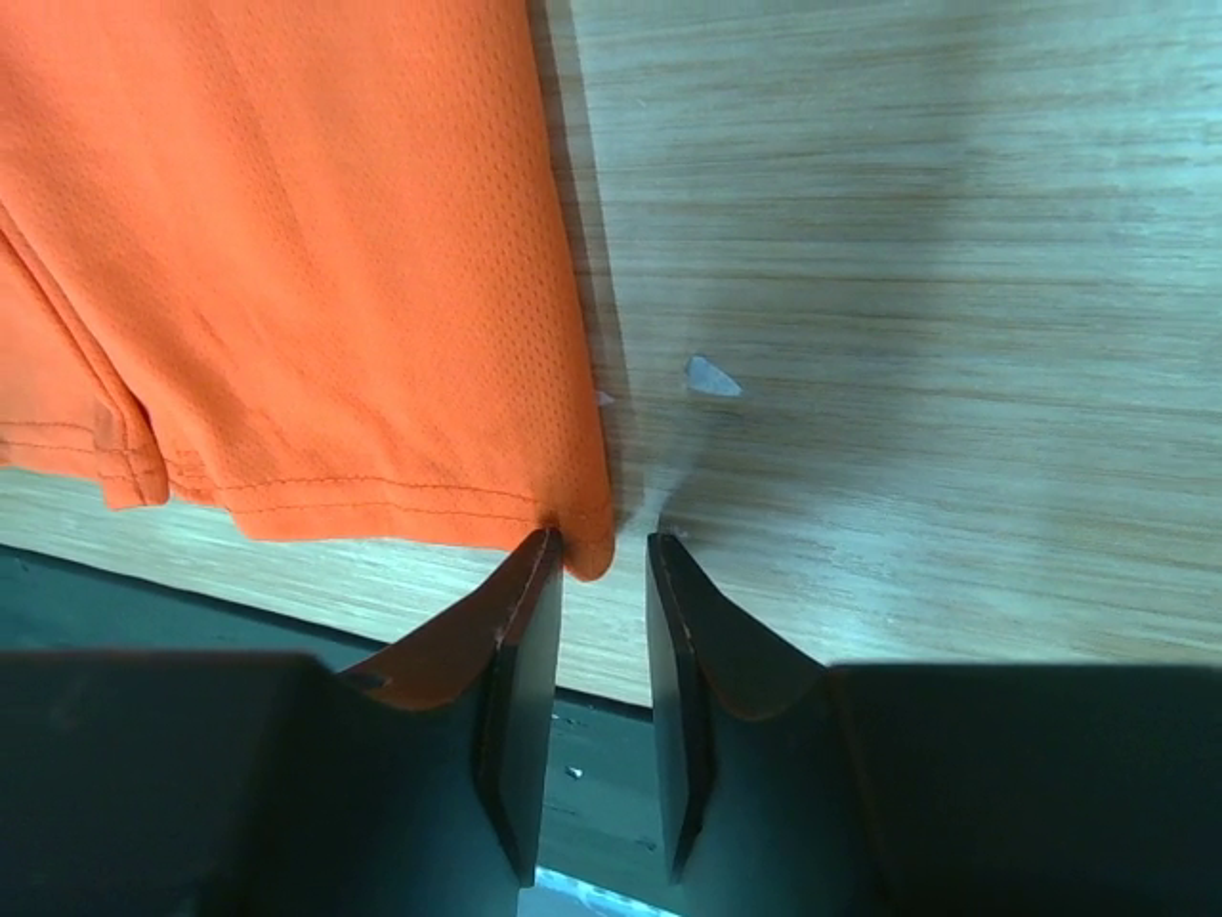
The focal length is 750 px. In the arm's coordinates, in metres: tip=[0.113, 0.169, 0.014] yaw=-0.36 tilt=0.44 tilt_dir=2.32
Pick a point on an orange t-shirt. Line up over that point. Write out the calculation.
Orange t-shirt: at (291, 310)
Spot straight below the gripper: (599, 548)
Error right in the picture ≈ -0.065 m
Error up in the picture ≈ 0.039 m
Picture right, in the arm's axes = (cos(yaw), sin(yaw)) = (cos(-0.36), sin(-0.36)) = (0.936, -0.352)
Picture up, in the arm's axes = (-sin(yaw), cos(yaw)) = (0.352, 0.936)
Move = error right × picture right + error up × picture up = -0.065 × (0.936, -0.352) + 0.039 × (0.352, 0.936) = (-0.047, 0.059) m
Target = tip + move = (0.113, 0.169) + (-0.047, 0.059) = (0.066, 0.228) m
Length of the move = √((-0.047)² + 0.059²) = 0.075 m
Lined up to begin with (within 0.02 m)? 0.075 ≥ 0.02, so no
